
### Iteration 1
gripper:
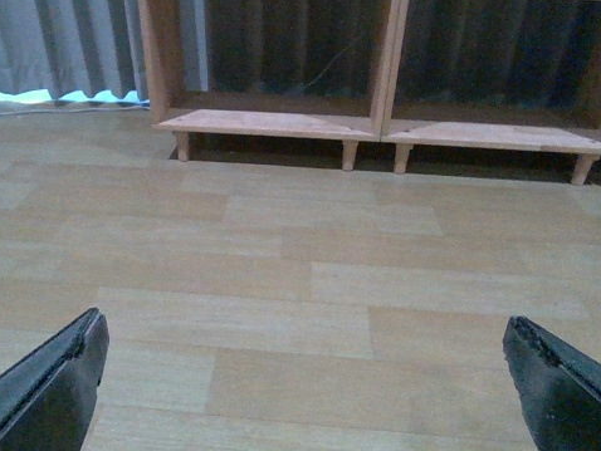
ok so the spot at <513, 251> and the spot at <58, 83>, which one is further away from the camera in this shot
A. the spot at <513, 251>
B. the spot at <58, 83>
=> B
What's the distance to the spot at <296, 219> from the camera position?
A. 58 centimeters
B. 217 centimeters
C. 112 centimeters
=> C
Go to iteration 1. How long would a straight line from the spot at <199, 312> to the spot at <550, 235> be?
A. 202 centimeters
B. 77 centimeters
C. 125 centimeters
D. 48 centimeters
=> B

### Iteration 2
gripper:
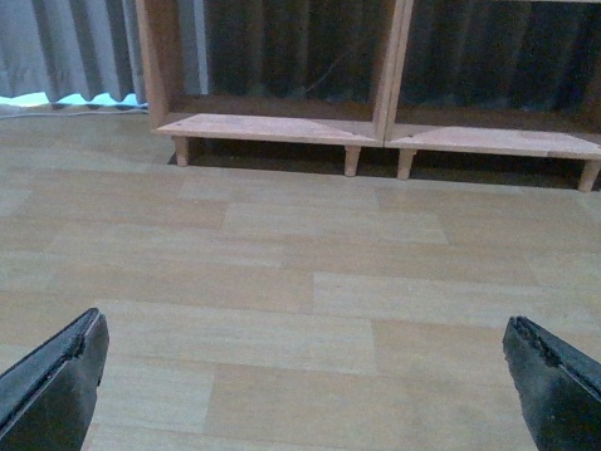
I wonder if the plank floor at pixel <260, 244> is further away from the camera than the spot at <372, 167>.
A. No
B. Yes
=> A
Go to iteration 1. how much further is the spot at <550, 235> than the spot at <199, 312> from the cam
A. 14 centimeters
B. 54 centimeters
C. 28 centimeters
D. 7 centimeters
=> C
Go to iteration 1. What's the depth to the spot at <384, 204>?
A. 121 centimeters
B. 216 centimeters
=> A
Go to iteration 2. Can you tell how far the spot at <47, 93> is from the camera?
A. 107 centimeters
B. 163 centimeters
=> B
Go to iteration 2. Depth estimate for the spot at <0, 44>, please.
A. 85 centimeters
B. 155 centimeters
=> B
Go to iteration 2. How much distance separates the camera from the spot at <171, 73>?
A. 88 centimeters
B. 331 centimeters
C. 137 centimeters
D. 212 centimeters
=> C
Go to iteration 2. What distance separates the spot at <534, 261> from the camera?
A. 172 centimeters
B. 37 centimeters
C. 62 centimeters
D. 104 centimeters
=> D
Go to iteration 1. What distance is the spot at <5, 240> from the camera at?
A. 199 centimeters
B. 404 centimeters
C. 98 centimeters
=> C
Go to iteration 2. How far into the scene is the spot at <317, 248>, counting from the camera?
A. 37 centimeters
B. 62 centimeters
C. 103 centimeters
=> C
